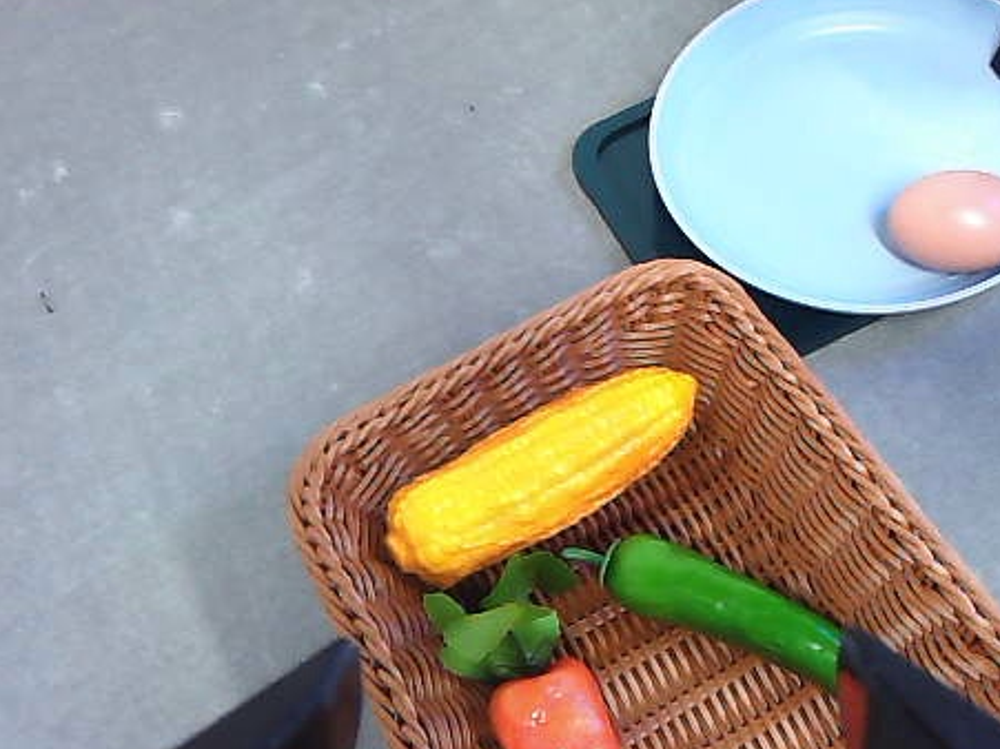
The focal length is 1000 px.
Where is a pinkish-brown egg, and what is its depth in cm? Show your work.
Pixel: (956, 220)
Opposite edges: (962, 171), (962, 271)
Span in pixels = 271 - 171 = 100 px
Physical span ≈ 4.6 cm
Distance = focal length * physical span / span in pixels = 1000 * 4.6 / 100 = 46.0 cm
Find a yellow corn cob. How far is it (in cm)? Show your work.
Pixel: (568, 457)
Opposite edges: (395, 555), (695, 387)
Span in pixels = sqrt((695 - 395)^2 + (555 - 387)^2) = 344 px
Physical span ≈ 13.6 cm
Distance = focal length * physical span / span in pixels = 1000 * 13.6 / 344 = 39.5 cm
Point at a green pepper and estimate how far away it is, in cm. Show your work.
Pixel: (661, 579)
Opposite edges: (697, 627), (722, 565)
Span in pixels = sqrt((722 - 697)^2 + (627 - 565)^2) = 67 px
Physical span ≈ 2.4 cm
Distance = focal length * physical span / span in pixels = 1000 * 2.4 / 67 = 35.8 cm
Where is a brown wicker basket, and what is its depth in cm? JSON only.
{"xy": [774, 486], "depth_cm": 40.6}
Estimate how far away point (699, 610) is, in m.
0.370
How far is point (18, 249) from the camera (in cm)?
53.4
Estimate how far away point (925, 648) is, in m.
0.360
